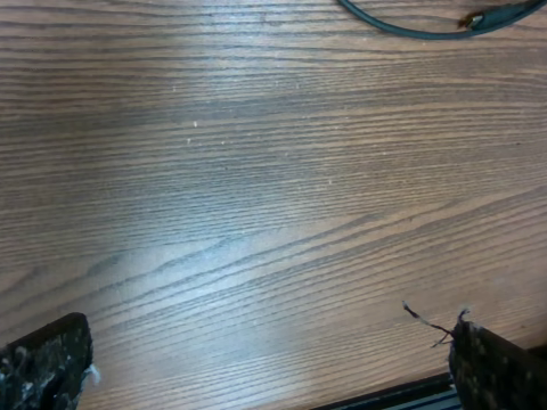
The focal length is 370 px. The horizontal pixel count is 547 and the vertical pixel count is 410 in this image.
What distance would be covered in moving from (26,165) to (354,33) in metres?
0.20

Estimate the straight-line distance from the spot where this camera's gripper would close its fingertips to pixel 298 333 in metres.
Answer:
0.23

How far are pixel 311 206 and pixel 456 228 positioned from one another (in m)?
0.13

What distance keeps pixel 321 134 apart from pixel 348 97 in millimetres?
28

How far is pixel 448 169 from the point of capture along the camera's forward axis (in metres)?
0.27

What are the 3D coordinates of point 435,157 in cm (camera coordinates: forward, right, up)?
(26.7, 11.8, 3.4)

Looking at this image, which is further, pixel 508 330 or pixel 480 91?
pixel 508 330

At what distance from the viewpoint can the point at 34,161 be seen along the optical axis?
0.671 feet

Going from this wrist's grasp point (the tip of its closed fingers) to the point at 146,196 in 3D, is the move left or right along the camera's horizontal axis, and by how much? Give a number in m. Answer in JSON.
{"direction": "left", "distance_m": 0.078}

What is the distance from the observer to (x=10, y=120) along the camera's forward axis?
0.634ft

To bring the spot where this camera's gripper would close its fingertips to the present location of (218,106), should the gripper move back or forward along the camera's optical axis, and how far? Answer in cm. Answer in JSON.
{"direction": "forward", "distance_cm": 12.0}

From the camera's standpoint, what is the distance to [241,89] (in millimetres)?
215

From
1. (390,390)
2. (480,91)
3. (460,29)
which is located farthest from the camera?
(390,390)

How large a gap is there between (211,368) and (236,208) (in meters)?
0.14

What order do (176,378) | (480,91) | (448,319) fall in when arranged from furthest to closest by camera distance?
1. (448,319)
2. (176,378)
3. (480,91)

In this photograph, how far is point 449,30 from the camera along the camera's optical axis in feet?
0.75

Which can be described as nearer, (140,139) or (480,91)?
(140,139)

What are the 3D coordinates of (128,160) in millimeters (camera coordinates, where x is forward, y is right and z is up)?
(216, -85, 26)

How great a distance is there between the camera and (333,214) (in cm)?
26.6

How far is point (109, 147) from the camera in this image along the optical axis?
0.21 meters

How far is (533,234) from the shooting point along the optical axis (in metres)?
0.33

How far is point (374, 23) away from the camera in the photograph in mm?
215

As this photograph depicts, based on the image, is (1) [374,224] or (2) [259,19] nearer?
(2) [259,19]

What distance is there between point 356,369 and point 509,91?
26.6cm

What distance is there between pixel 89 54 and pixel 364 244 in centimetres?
21.8

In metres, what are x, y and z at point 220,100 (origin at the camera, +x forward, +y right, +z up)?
(0.214, -0.031, 0.060)

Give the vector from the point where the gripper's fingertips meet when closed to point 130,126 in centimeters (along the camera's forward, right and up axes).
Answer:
(11.4, -8.0, 7.8)
